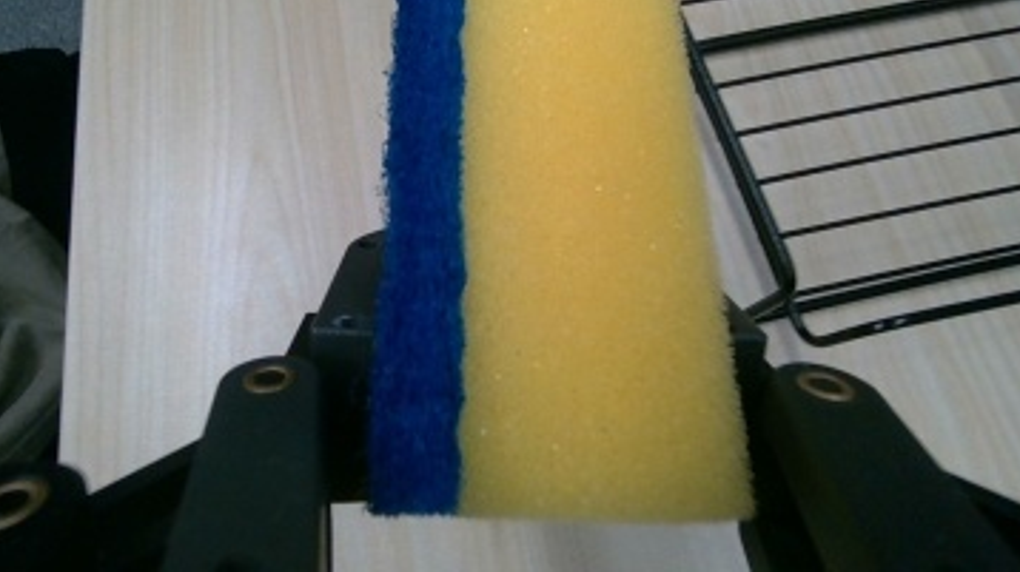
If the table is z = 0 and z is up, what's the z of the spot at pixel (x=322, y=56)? Approximately 0.000 m
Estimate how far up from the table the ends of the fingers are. Approximately 0.100 m
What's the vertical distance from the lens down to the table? Approximately 0.207 m
